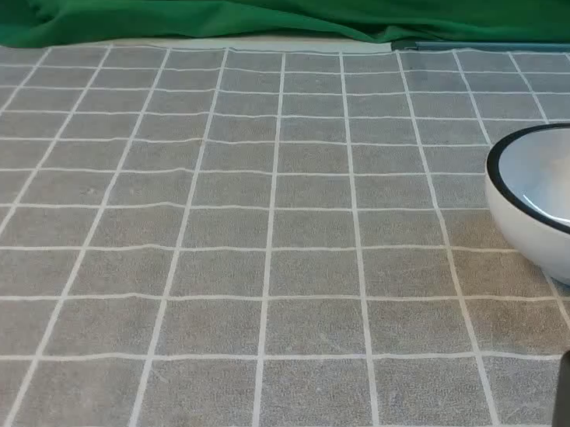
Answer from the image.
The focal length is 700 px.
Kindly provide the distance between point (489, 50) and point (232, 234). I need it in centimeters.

It comes to 33.0 centimeters.

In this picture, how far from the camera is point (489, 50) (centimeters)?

The depth is 59.0 centimeters.

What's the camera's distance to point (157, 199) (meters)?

It's about 0.406 meters away.

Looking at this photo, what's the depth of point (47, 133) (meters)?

Approximately 0.470 meters.

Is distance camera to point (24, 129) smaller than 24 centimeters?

Nope.

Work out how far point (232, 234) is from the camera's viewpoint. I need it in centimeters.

I'd estimate 37.8 centimeters.

